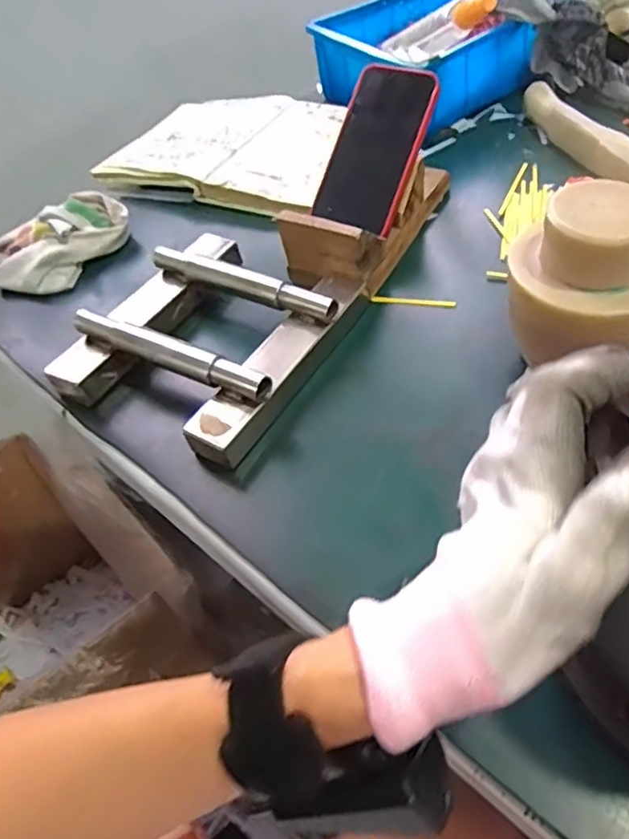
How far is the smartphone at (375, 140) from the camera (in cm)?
56.9
